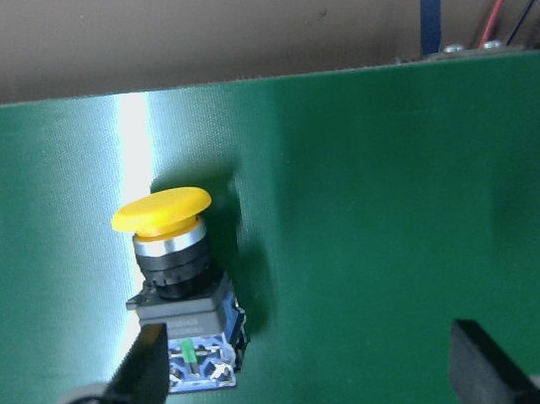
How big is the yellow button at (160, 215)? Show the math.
Actual size ≈ 3.8 cm
Opposite edges: (112, 227), (209, 203)
Apparent size = √((209 - 112)² + (227 - 203)²) = 100 px
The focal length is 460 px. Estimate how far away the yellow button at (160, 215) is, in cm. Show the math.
Distance from the camera = focal length · actual size / apparent size = 460 · 3.8 / 100 = 17.5 cm
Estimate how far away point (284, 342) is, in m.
0.211
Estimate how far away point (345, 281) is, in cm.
20.3
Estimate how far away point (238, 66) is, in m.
0.261
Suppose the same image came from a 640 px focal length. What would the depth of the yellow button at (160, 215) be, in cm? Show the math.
Distance from the camera = focal length · actual size / apparent size = 640 · 3.8 / 100 = 24.3 cm
